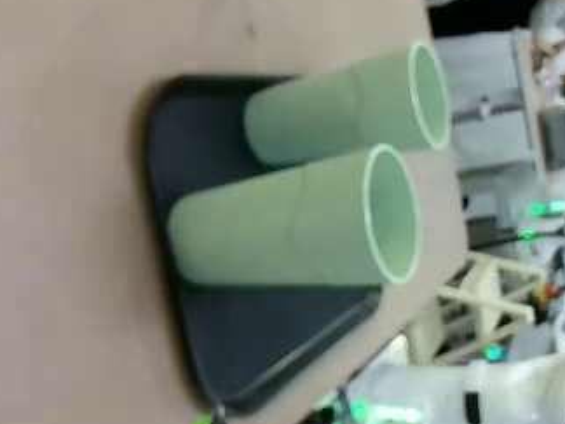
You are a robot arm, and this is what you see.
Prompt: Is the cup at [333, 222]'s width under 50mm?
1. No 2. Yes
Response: 1

